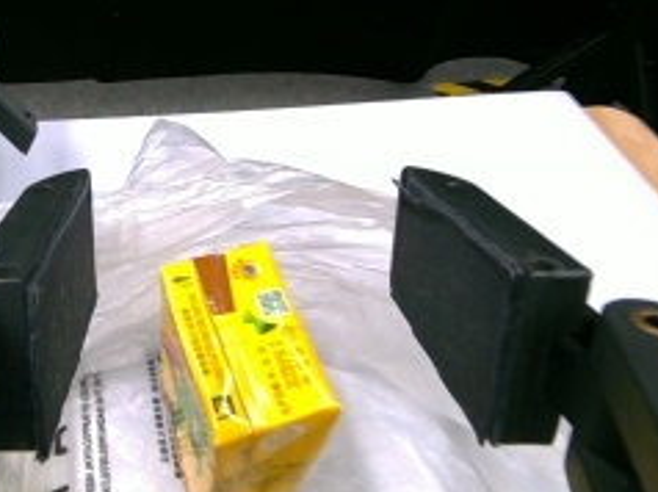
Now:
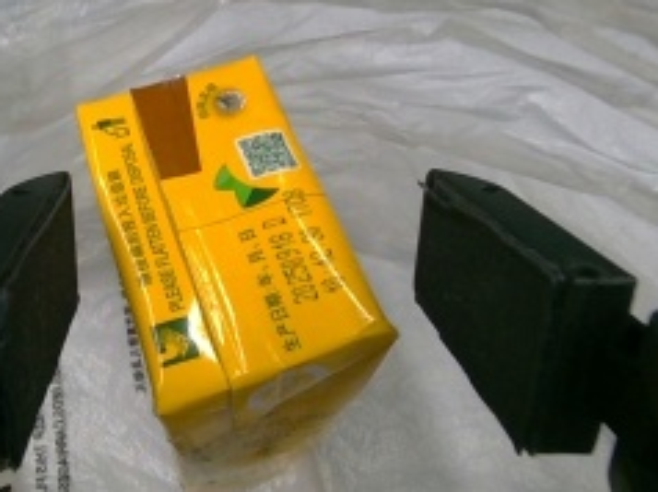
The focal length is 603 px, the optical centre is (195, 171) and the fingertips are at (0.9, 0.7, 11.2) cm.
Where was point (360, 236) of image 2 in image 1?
[326, 353]
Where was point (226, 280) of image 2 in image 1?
[250, 374]
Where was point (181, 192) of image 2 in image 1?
[224, 323]
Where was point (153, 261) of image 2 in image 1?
[210, 362]
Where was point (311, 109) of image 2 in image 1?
[295, 267]
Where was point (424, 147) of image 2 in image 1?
[366, 296]
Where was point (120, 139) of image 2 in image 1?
[188, 289]
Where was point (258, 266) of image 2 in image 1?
[268, 368]
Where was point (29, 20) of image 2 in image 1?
[122, 206]
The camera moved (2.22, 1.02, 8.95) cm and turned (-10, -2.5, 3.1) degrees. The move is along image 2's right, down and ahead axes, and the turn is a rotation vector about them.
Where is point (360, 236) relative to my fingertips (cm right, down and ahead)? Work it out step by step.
In image 1: (326, 353)
Lens distortion: small
With the camera's turn undone = (326, 353) rotated by (10, 2.5, -3.1) degrees = (355, 236)
Parallax in x = 355 - 360 = -5 px, too small to triangulate
Estimated depth: about 20.6 cm
Right of the camera = (x - centre x) * depth / focal length = (360 - 195) * 20.6 / 603 = 5.6 cm
Down from the camera = (y - centre y) * depth / focal length = (236 - 171) * 20.6 / 603 = 2.2 cm
Offset = (right, down, depth) - fingertips = (5.6, 2.2, 20.6) - (0.9, 0.7, 11.2) = (4.7, 1.5, 9.4) cm
Between the fingers? no
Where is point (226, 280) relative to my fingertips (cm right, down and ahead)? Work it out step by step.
In image 1: (250, 374)
Lens distortion: small
With the camera's turn undone = (250, 374) rotated by (10, 2.5, -3.1) degrees = (282, 259)
Parallax in x = 282 - 226 = 56 px
Pixels from centre = 282 - 195 = 87 px
Depth = (focal length * move right - pixels from centre * move ahead) / parallax = (603 * 2.22 - 87 * 8.95) / 56 = (1338.66 - 778.65) / 56 = 560.01 / 56 = 10.0 cm
Right of the camera = (x - centre x) * depth / focal length = (226 - 195) * 10.0 / 603 = 0.5 cm
Down from the camera = (y - centre y) * depth / focal length = (280 - 171) * 10.0 / 603 = 1.8 cm
Offset = (right, down, depth) - fingertips = (0.5, 1.8, 10.0) - (0.9, 0.7, 11.2) = (-0.4, 1.1, -1.2) cm
Between the fingers? yes
